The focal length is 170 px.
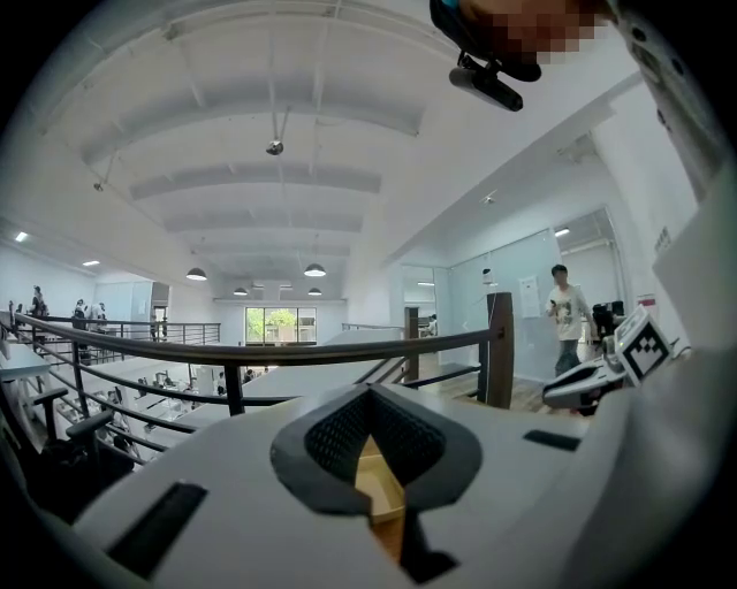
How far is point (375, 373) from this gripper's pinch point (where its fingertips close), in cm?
247.3

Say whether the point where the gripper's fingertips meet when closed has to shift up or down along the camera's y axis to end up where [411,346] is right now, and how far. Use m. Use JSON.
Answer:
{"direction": "down", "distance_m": 0.180}

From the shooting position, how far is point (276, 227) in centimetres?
433.2

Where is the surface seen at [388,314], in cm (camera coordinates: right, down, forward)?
(42.7, 35.3, 371.6)

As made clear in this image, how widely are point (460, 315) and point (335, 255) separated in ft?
15.21

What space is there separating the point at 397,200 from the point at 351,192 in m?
1.50

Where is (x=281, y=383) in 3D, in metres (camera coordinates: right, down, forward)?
(-1.101, 1.081, 1.939)

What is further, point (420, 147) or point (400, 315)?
point (400, 315)

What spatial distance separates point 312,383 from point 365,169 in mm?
3892

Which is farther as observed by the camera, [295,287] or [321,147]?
[295,287]

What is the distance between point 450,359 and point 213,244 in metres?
7.79

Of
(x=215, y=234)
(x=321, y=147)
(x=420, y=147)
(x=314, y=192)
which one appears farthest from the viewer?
(x=215, y=234)

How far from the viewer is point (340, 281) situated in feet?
21.45

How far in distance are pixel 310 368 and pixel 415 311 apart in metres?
1.69

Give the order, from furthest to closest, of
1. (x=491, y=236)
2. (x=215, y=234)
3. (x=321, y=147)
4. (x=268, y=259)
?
1. (x=268, y=259)
2. (x=215, y=234)
3. (x=491, y=236)
4. (x=321, y=147)

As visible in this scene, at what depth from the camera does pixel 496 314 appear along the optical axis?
1.18 meters

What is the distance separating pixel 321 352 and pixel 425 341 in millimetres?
502

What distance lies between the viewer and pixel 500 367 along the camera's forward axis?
1.13 meters

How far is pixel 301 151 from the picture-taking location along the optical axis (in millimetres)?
2440

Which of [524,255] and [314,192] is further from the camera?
[314,192]

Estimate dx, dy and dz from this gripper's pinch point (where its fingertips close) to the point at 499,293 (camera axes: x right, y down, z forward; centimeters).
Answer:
(101.2, -8.8, 106.8)

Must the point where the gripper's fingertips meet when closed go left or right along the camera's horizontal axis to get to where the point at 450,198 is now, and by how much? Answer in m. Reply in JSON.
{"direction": "right", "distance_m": 0.835}

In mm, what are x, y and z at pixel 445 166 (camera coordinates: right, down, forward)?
(842, -1464, 1560)

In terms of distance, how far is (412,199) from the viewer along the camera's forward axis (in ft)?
7.39

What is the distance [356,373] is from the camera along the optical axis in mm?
2318

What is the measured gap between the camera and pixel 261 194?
3283 mm

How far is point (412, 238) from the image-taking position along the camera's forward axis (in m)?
2.37
